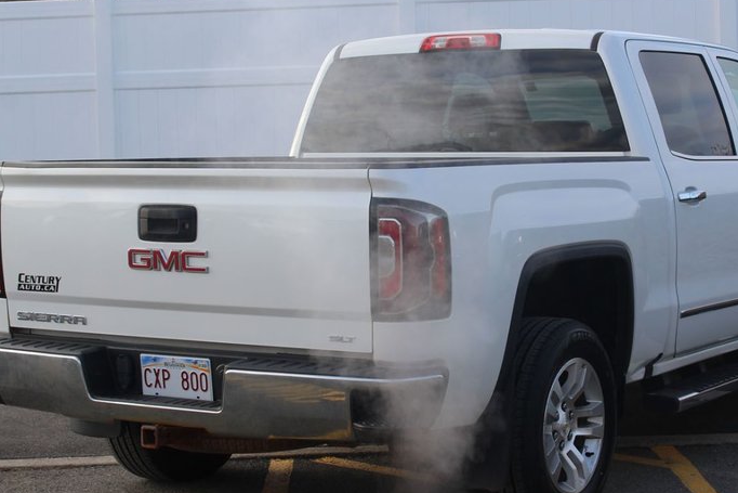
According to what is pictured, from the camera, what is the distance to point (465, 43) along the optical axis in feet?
18.3

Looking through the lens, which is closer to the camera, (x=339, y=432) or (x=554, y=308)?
(x=339, y=432)

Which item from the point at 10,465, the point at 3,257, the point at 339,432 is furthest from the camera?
the point at 10,465

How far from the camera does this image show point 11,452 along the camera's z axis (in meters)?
6.16

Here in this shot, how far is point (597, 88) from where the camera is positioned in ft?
17.4

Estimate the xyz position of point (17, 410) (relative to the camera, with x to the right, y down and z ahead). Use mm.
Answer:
(-2092, 975, 7231)

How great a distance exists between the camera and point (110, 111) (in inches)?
413

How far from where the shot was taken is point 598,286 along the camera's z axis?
4904 millimetres

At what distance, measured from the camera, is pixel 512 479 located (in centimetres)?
429

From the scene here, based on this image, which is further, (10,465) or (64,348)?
(10,465)

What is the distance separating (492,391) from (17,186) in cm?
200

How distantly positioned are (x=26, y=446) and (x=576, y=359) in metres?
3.15

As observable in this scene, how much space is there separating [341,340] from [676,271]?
182 centimetres

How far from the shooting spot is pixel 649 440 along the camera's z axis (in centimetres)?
603

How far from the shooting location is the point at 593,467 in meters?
4.64

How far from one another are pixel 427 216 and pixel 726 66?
2908 millimetres

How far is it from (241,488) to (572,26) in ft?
19.4

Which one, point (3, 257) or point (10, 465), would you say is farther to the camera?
point (10, 465)

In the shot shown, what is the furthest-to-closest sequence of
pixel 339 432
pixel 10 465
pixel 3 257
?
pixel 10 465
pixel 3 257
pixel 339 432

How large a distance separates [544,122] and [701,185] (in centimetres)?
76

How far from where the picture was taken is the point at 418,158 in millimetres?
4290

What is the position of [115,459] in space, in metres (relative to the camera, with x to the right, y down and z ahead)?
(-1.22, 1.03, 5.81)

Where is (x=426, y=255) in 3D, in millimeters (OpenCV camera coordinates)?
(189, 28, 3881)
